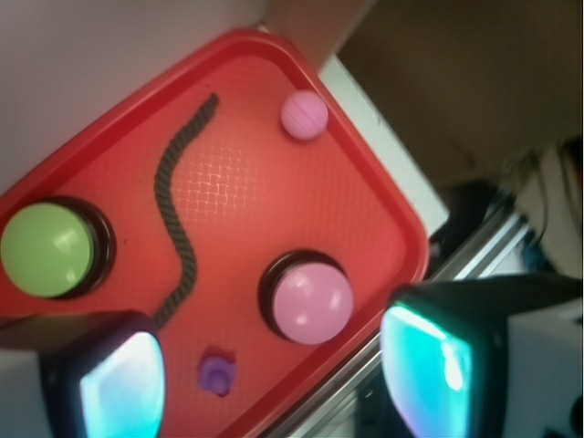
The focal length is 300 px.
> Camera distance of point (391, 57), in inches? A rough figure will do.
Looks like 11 inches.
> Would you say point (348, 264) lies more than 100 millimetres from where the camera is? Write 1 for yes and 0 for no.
1
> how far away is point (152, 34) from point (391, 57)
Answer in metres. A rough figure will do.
~0.22 metres
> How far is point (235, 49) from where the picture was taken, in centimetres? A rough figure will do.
About 26 centimetres from the camera.
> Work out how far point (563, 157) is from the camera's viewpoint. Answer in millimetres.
Approximately 275 millimetres.
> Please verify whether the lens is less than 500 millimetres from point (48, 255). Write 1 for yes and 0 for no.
1
